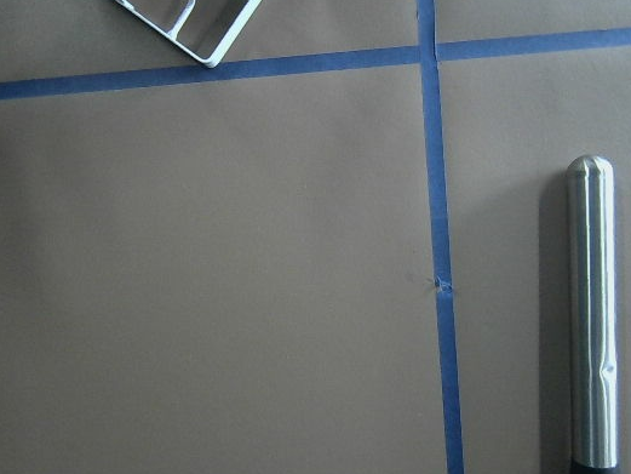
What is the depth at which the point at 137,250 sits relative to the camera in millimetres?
332

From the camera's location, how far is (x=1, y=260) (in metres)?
0.34

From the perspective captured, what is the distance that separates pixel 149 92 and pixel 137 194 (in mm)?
59

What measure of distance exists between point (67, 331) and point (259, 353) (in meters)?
0.12

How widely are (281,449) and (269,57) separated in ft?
0.76

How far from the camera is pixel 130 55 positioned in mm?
323

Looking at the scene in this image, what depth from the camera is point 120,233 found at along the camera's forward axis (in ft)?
1.09

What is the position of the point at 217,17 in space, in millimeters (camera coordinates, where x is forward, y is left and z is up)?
(319, 55, 124)

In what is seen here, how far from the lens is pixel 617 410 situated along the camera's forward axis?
315mm

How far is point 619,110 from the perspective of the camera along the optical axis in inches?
12.49

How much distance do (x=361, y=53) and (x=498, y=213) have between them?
121mm

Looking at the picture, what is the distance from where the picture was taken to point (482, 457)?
1.101 ft

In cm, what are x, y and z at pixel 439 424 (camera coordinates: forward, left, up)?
(33.5, -7.4, -11.2)

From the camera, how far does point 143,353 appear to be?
0.34 m

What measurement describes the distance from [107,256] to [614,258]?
0.29 metres

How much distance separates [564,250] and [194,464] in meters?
0.25

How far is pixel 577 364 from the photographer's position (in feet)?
1.04

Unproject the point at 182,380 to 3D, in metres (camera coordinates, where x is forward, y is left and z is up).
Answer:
(0.337, 0.079, -0.085)
